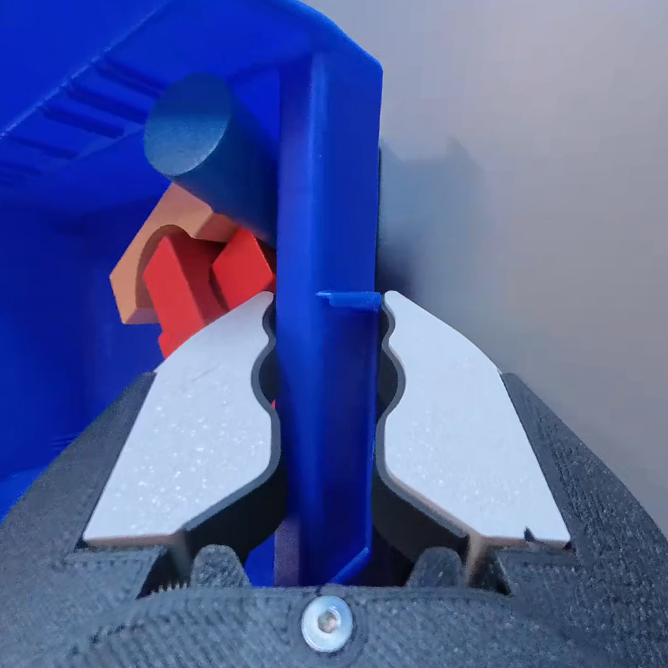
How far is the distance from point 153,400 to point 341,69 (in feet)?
0.29

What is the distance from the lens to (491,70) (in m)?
0.12

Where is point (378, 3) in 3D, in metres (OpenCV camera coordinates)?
(0.015, -0.113, 0.146)

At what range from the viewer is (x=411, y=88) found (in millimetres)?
140

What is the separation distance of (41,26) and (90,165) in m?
0.11

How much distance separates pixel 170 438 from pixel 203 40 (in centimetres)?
9.4

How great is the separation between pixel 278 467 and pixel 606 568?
0.05 m

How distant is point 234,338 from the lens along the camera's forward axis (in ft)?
0.34

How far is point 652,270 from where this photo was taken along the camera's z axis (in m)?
0.10

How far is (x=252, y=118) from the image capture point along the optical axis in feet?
0.36

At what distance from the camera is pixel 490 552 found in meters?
0.06

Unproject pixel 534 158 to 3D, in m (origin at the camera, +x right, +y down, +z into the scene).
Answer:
(0.054, -0.048, 0.118)

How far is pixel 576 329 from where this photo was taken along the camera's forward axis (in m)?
0.11

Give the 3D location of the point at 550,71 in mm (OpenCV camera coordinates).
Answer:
(57, -69, 114)

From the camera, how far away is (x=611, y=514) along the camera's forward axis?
0.220 ft

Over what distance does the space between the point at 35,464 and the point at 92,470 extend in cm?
30.4

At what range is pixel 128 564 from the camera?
5.9 cm
